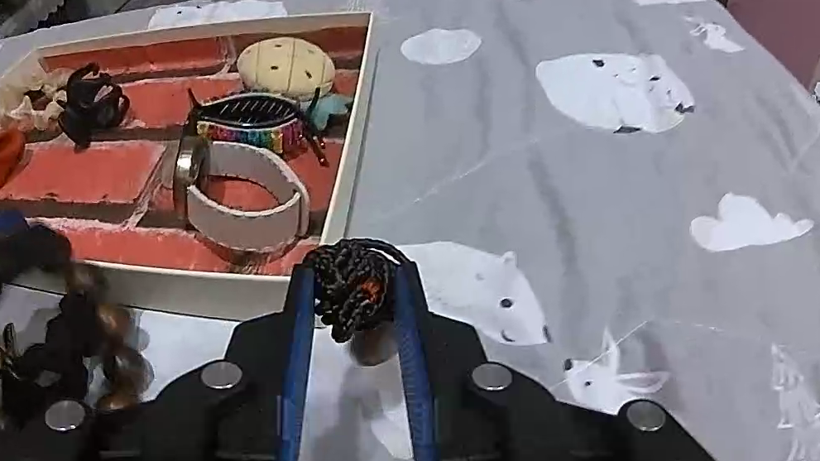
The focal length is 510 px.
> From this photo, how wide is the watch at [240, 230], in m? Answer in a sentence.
From the image, the width of the watch at [240, 230] is estimated at 0.066 m.
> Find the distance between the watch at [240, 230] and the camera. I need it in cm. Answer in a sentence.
The distance from the camera to the watch at [240, 230] is 22.2 cm.
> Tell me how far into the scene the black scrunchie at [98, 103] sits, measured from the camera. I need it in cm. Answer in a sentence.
The black scrunchie at [98, 103] is at a depth of 32.4 cm.
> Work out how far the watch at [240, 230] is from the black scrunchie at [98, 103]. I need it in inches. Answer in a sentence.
The black scrunchie at [98, 103] lies at a distance from the watch at [240, 230] of about 6.9 in.
